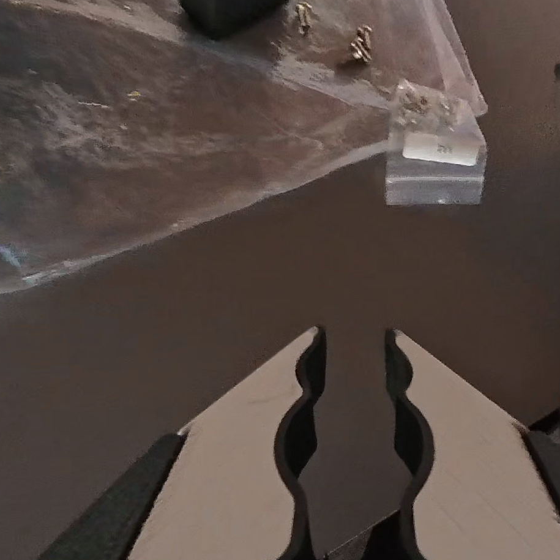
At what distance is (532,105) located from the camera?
243 mm

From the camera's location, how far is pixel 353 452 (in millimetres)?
167

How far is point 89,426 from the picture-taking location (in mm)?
163

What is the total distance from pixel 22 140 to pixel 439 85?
0.555ft

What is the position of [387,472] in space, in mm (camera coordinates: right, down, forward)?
(39, 70, 164)

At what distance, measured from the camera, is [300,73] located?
9.06 inches

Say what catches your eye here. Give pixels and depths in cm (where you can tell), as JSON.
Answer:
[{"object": "brown table", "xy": [31, 429], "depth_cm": 16.2}, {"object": "large clear plastic bag", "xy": [95, 126]}]

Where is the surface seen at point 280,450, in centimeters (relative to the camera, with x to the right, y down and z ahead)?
(0.1, 3.1, 8.6)

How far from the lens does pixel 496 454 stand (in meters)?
0.079

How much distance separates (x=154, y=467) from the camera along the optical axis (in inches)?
3.38

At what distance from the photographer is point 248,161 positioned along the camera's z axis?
0.687 feet

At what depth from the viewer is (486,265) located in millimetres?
204
